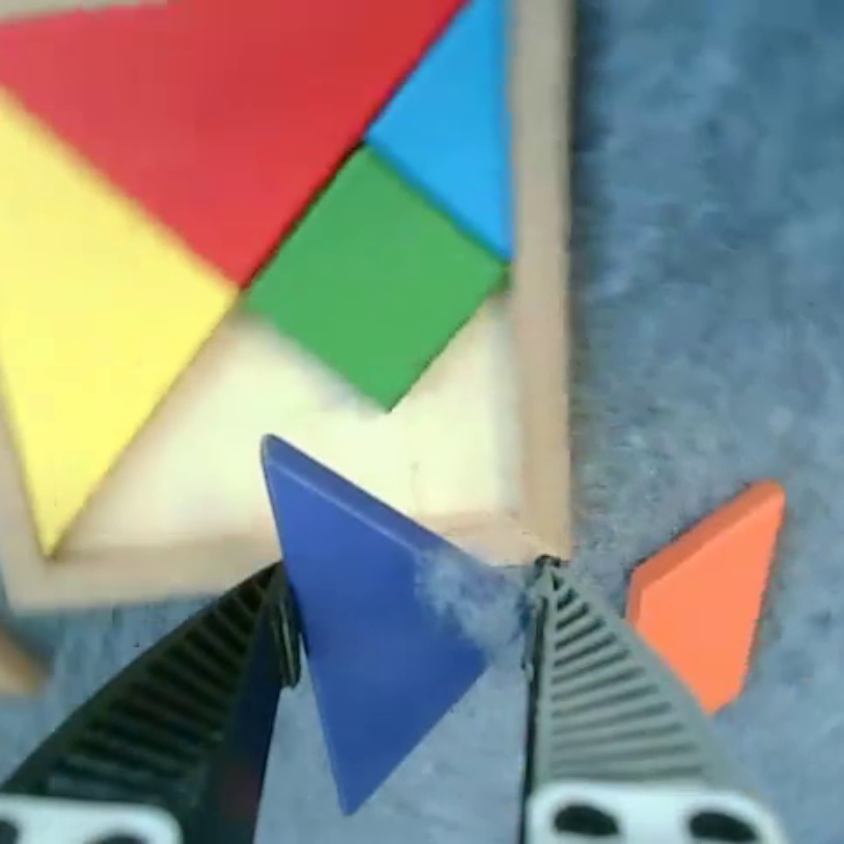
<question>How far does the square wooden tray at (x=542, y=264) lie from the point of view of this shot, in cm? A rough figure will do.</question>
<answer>14 centimetres.</answer>
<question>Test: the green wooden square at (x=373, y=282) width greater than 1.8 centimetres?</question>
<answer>yes</answer>
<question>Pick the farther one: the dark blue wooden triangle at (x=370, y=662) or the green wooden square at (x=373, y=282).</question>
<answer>Probably the green wooden square.</answer>
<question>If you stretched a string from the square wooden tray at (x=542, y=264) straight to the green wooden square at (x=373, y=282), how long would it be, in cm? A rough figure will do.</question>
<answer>Around 3 centimetres, point to point.</answer>
